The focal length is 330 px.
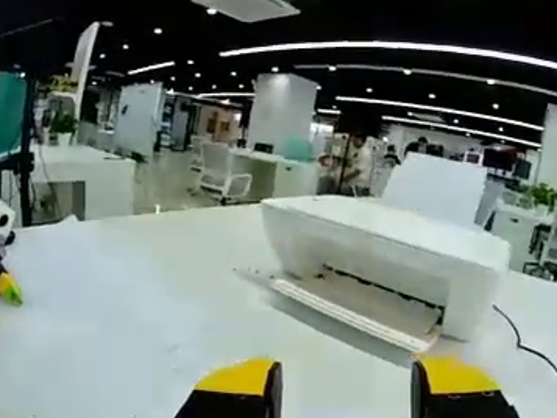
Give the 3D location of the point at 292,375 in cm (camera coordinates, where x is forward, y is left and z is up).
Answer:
(34.6, -0.9, -19.1)

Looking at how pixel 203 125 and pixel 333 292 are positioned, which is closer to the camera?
pixel 333 292

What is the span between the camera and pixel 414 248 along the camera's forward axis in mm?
405

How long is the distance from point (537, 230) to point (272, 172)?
3029 mm

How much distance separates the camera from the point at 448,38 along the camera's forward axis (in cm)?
331.3

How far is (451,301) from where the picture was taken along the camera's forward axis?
1.308ft

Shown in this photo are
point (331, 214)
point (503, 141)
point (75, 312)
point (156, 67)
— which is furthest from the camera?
point (156, 67)

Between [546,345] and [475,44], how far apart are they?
13.610ft

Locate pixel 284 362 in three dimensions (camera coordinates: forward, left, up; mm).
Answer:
(368, -1, -185)

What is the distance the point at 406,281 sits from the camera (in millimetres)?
476

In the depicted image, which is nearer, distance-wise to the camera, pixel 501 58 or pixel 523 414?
pixel 523 414

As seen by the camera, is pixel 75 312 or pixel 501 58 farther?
pixel 501 58

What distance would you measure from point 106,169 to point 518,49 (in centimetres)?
440.9

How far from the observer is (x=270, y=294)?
0.549m

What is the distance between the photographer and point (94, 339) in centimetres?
34.7

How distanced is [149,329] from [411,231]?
16.45 inches

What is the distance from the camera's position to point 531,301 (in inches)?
22.05

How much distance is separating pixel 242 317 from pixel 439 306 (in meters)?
0.315

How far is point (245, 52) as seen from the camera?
5034 mm

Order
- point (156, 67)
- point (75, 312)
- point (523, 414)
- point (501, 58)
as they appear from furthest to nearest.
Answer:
point (156, 67) → point (501, 58) → point (75, 312) → point (523, 414)

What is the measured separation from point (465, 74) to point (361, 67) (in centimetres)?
173.0

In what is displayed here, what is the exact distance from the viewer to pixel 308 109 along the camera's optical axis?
212.90 inches

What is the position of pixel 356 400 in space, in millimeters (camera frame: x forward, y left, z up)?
(306, -76, -208)
